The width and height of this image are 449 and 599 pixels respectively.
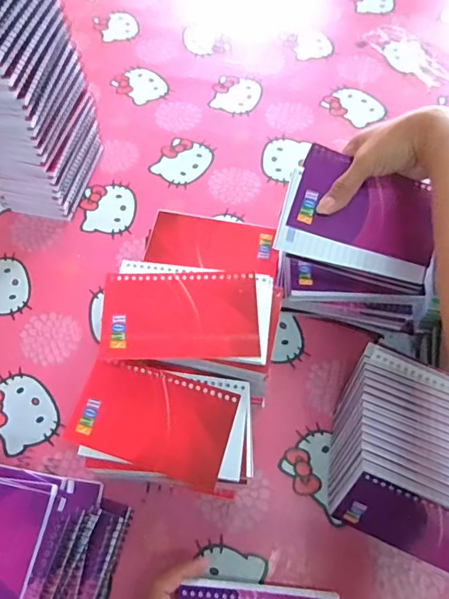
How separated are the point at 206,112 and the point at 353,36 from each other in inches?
11.46

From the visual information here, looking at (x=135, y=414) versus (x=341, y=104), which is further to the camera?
(x=341, y=104)

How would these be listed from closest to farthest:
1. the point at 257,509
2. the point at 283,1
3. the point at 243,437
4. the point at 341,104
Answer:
the point at 243,437 → the point at 257,509 → the point at 341,104 → the point at 283,1

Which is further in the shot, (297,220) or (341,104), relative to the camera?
(341,104)

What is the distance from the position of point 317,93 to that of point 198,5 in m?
0.293

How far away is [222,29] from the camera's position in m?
0.766

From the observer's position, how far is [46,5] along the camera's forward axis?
0.434 metres

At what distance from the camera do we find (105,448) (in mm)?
367

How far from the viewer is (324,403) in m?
0.471

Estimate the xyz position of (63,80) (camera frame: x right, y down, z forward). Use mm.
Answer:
(-175, -237, 486)

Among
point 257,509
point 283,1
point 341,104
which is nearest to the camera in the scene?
point 257,509

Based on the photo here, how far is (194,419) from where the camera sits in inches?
14.69

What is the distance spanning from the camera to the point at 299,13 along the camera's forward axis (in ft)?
2.603

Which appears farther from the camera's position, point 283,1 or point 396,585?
point 283,1

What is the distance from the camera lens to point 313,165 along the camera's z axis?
43.1 centimetres

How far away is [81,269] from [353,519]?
391 millimetres

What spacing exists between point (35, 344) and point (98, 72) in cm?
46.3

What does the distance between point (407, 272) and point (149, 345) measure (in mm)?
236

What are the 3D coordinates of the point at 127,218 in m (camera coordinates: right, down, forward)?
(-0.126, -0.103, 0.576)

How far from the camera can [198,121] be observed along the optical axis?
2.178 feet

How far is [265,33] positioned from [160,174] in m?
0.343

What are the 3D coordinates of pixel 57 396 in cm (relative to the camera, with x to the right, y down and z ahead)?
(-17.7, 10.3, 46.0)

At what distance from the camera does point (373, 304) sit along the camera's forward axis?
476mm
